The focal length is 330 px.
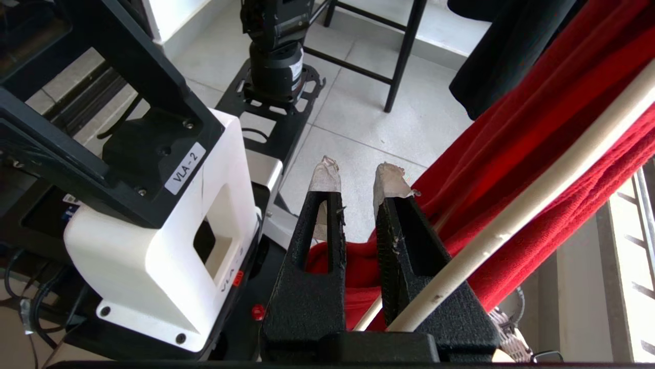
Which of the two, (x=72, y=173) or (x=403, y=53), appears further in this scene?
(x=403, y=53)

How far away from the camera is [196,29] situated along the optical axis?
4.563 ft

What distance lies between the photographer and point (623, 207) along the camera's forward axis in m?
0.87

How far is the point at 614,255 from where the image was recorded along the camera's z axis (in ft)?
2.59

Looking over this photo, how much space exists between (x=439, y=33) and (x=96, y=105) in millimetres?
1416

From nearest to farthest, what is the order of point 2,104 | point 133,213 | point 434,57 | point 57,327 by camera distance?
1. point 2,104
2. point 133,213
3. point 57,327
4. point 434,57

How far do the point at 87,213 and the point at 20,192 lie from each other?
46.7cm

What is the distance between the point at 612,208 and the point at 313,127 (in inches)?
36.69

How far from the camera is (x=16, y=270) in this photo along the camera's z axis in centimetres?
40.6

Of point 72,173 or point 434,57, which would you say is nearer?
point 72,173

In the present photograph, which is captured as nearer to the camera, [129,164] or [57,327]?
[129,164]

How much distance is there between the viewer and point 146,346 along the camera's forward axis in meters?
0.38

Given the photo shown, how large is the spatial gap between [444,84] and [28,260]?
1474 mm

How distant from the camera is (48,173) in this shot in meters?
0.18

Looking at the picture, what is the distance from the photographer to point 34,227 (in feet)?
1.31

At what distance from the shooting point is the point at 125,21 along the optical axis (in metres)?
0.19

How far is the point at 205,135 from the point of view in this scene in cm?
24.4

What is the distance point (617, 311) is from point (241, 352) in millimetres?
813

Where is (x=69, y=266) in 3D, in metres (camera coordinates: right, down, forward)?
(-0.321, 0.098, 0.400)

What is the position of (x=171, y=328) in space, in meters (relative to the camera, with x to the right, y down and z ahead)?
(-0.186, 0.166, 0.382)

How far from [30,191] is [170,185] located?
34.1 cm

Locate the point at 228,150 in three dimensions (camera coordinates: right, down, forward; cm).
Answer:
(-8.7, -2.9, 28.0)

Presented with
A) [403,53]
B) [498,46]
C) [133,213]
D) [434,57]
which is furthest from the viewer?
[434,57]
